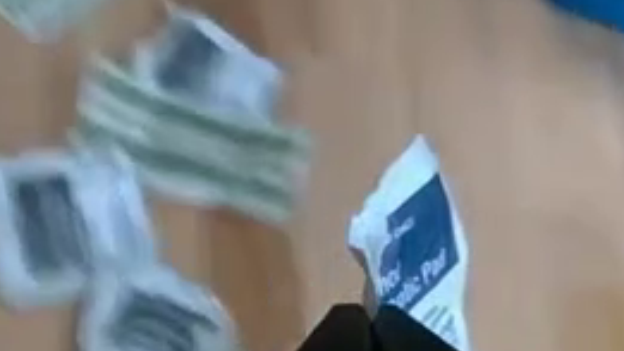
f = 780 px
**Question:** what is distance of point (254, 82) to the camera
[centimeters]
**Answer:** 32.2

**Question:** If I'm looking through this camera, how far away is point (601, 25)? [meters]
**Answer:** 0.485

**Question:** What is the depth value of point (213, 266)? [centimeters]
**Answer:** 28.3

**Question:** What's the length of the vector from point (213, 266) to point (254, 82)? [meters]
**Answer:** 0.083

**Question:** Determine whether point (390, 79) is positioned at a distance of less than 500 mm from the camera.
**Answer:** yep

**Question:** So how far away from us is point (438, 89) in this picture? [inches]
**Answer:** 15.1

